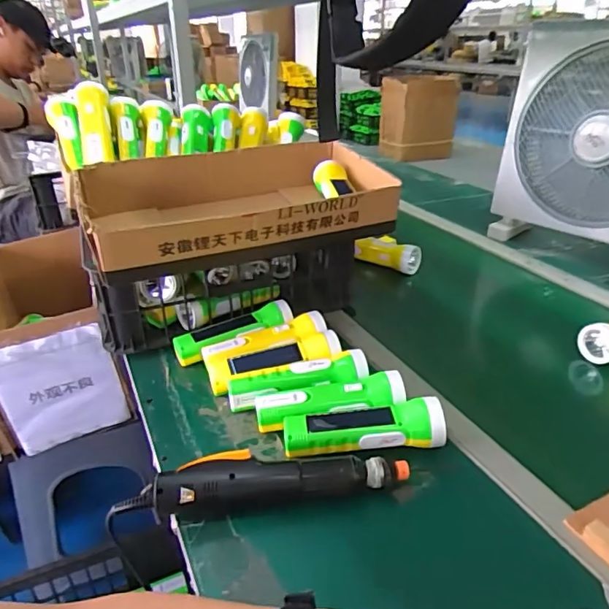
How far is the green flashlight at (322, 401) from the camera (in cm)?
56.9
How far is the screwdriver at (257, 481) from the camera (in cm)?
47.3
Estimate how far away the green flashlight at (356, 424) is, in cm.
53.3
